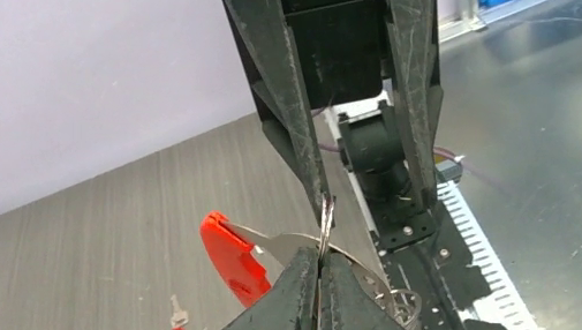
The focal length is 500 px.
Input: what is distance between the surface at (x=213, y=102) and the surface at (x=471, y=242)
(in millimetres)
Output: 510 millimetres
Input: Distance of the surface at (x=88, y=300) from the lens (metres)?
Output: 0.729 metres
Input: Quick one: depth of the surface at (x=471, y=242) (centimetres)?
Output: 58.2 centimetres
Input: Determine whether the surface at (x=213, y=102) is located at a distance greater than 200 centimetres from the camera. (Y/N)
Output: N
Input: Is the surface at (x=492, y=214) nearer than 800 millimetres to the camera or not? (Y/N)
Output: Y
